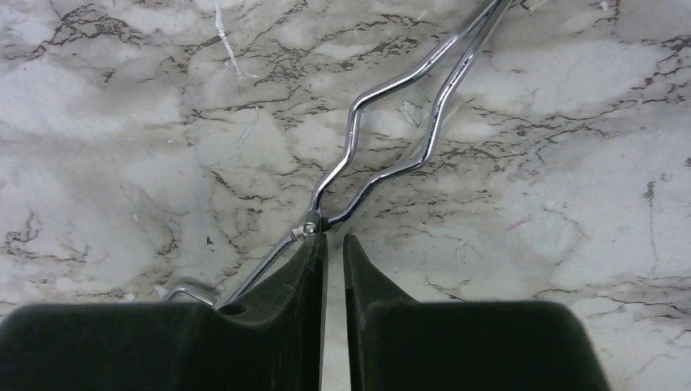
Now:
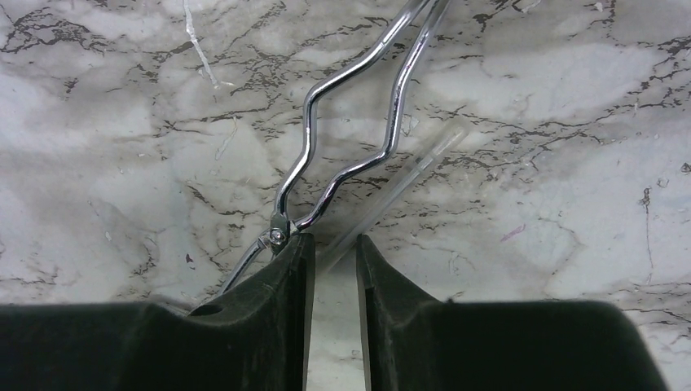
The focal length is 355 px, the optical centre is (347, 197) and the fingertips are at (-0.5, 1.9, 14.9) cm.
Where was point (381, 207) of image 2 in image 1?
[393, 195]
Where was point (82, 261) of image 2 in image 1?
[111, 241]
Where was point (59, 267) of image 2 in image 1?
[89, 246]
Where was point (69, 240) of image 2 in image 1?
[100, 220]
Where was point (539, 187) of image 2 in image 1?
[544, 179]
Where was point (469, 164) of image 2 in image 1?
[477, 155]
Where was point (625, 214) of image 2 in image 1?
[629, 207]
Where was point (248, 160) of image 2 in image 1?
[267, 148]
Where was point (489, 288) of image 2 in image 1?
[495, 277]
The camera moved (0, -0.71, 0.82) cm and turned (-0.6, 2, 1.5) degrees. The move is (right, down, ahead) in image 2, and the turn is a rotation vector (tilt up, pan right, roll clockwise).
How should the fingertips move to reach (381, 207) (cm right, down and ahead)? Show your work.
Same point in image 1: (393, 195)
Lens distortion: small
Corrected for the turn = (393, 195) rotated by (0.6, -2, -1.5) degrees = (380, 190)
Disparity in y = 190 - 207 = -17 px
Pixels from centre = 190 - 197 = -7 px
Depth = (focal length * move down - pixels from centre * move ahead) / disparity = (355 * (-0.71) - (-7) * 0.82) / (-17) = (-252.05 - (-5.74)) / (-17) = -246.31 / (-17) = 14.5 cm
Right of the camera = (x - centre x) * depth / focal length = (381 - 347) * 14.5 / 355 = 1.4 cm
Down from the camera = (y - centre y) * depth / focal length = (207 - 197) * 14.5 / 355 = 0.4 cm
Offset = (right, down, depth) - fingertips = (1.4, 0.4, 14.5) - (-0.5, 1.9, 14.9) = (1.9, -1.5, -0.4) cm
Would closing now pinch that exact spot? maybe
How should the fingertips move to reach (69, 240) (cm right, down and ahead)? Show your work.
Same point in image 1: (100, 220)
Lens distortion: small, but the point shifts too little to triangulate reliably
Depth by eye ~ 16.7 cm
Right of the camera ~ -13.3 cm
Down from the camera ~ 2.1 cm
Offset = (right, down, depth) - fingertips = (-13.3, 2.1, 16.7) - (-0.5, 1.9, 14.9) = (-12.8, 0.2, 1.8) cm
Would closing now pinch that exact spot? no
